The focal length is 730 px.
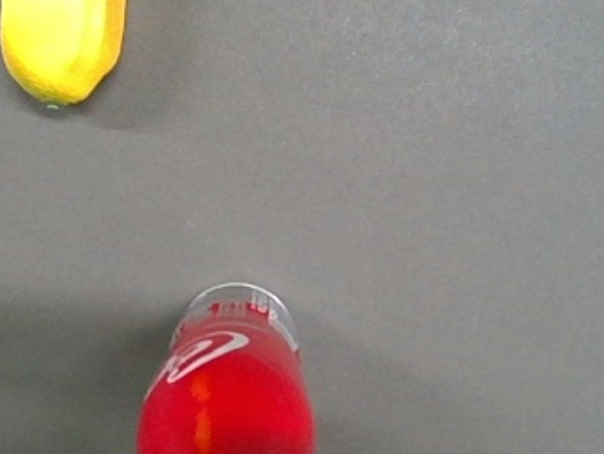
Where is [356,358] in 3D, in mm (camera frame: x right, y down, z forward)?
(23, 57, 315)

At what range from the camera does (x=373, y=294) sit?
0.312 meters

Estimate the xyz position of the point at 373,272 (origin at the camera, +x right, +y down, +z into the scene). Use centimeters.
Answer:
(3.0, 2.0, 31.1)

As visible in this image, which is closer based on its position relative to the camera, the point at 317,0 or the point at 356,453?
the point at 317,0

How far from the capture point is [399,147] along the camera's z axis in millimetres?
306

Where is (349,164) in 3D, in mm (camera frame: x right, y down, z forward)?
(19, -25, 305)

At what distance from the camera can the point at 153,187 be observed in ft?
0.980

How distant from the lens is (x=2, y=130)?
0.954 ft

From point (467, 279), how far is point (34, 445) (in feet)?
0.662

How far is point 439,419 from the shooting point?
321mm

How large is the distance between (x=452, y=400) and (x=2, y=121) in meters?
0.225

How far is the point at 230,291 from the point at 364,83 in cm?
10.1

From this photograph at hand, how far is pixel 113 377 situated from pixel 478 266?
16.4 centimetres

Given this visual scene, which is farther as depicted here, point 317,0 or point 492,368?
point 492,368

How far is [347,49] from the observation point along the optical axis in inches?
11.81

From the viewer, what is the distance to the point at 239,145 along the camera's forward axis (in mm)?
300

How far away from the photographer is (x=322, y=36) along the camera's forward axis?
0.979 ft

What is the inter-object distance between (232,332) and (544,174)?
0.162 m

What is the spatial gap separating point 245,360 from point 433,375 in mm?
141

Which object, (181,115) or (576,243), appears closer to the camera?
(181,115)

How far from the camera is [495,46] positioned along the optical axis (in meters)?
0.305
